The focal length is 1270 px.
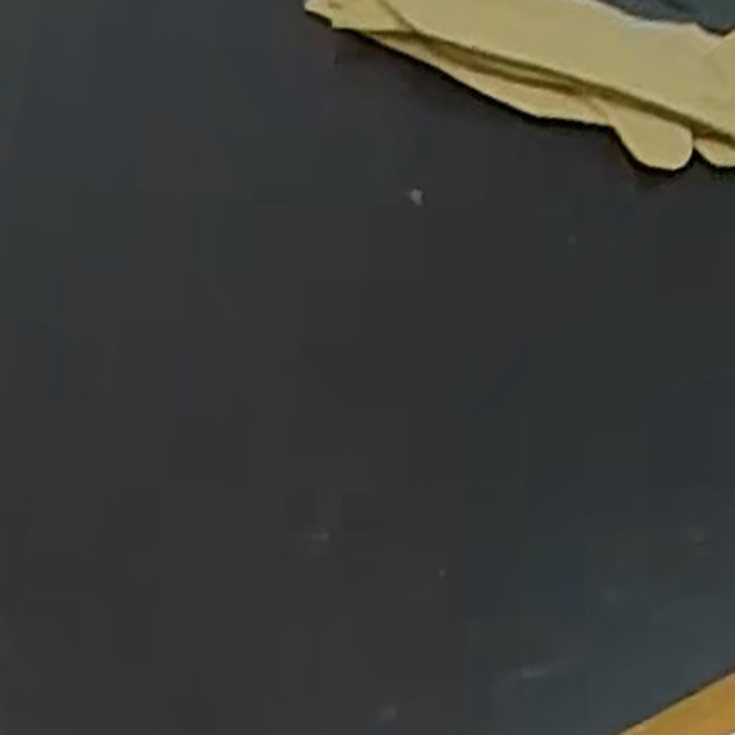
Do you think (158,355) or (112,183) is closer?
(112,183)

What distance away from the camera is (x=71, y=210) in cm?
88.1

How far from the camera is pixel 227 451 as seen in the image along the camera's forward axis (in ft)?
3.479

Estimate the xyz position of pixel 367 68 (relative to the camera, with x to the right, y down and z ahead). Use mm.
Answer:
(0, -161, 706)

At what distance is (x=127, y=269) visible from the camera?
91.6 cm

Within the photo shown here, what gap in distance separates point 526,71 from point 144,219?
13.29 inches

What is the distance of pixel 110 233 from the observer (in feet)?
2.936

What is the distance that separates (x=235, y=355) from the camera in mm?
928

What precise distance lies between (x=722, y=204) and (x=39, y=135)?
1.511 feet

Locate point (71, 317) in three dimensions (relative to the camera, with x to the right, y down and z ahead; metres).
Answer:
(-0.222, -0.037, 0.974)

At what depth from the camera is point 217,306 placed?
36.34 inches

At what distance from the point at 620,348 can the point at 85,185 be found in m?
0.402

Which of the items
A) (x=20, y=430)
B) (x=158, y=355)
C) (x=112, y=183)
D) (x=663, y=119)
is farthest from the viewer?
(x=20, y=430)

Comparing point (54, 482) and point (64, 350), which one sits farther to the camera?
point (54, 482)

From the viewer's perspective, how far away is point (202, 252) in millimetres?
888

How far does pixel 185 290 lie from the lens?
0.905 m

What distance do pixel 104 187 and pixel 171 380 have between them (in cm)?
17.5

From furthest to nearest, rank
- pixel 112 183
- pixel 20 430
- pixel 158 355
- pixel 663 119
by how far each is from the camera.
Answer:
pixel 20 430 → pixel 158 355 → pixel 112 183 → pixel 663 119

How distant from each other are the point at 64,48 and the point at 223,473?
1.310 ft

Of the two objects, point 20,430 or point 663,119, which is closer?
point 663,119

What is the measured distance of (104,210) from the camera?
876mm

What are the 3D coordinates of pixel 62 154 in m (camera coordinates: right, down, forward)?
(-0.201, -0.139, 0.864)

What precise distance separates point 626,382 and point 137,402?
0.508m
